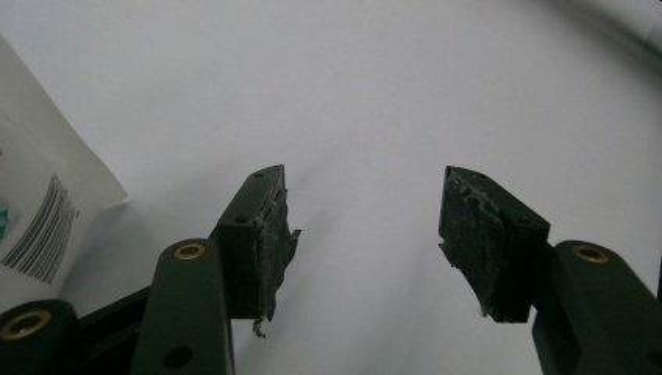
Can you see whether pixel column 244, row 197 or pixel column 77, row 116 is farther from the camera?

pixel column 77, row 116

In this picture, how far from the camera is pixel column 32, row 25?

16.0 cm

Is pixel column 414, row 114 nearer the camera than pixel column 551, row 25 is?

yes

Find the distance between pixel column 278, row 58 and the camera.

19.2 cm

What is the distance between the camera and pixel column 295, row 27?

20.7 cm

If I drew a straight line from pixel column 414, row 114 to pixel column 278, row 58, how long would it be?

8.5 cm

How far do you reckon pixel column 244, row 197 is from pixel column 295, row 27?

15.8 cm

